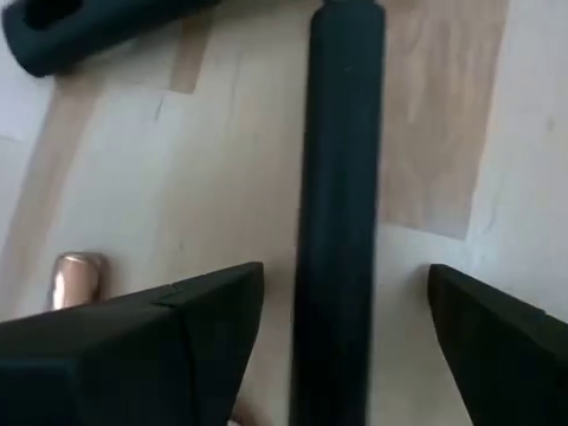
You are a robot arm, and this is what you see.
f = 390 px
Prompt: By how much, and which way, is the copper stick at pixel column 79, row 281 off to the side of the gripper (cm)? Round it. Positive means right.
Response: -7

